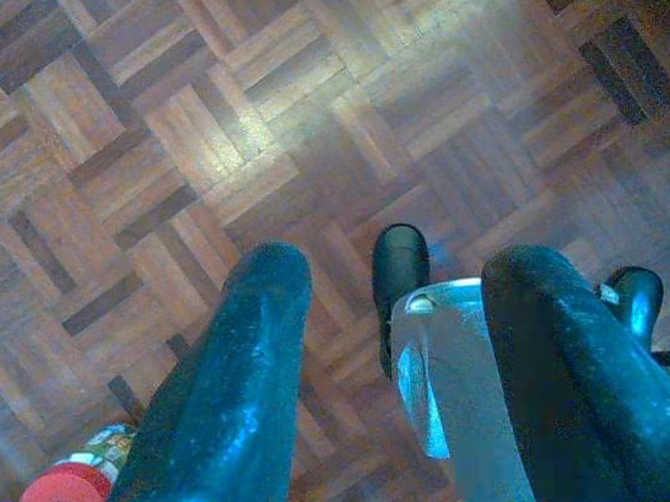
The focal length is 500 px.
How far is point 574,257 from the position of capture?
63.8 cm

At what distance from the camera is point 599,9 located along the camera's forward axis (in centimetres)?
61.5

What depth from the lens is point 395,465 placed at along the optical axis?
2.228 feet

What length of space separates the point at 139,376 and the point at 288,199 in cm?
32.2

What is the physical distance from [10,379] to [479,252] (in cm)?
67.2

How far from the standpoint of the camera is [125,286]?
690 mm

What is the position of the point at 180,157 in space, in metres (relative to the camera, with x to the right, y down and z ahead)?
(-0.206, -0.125, 0.668)

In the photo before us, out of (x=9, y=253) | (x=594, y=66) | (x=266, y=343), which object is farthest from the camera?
(x=9, y=253)

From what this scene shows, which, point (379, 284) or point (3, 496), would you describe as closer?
point (379, 284)

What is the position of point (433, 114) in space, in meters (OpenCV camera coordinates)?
(0.130, -0.179, 0.638)

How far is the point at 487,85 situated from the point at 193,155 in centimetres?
40.1

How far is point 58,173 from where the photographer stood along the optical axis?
68.2 cm

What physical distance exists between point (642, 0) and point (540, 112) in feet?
0.64

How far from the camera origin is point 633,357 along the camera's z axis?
2.36 inches

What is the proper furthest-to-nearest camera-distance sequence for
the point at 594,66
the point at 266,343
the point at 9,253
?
1. the point at 9,253
2. the point at 594,66
3. the point at 266,343

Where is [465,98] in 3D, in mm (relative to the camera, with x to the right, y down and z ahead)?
(171, -200, 634)

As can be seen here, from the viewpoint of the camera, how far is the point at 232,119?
0.66m

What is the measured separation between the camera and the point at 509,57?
0.63 meters

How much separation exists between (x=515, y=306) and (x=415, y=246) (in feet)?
1.83

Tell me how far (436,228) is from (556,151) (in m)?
0.19

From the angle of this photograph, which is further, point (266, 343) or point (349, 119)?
point (349, 119)

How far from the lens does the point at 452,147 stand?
0.64 meters

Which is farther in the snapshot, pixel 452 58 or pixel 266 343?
pixel 452 58
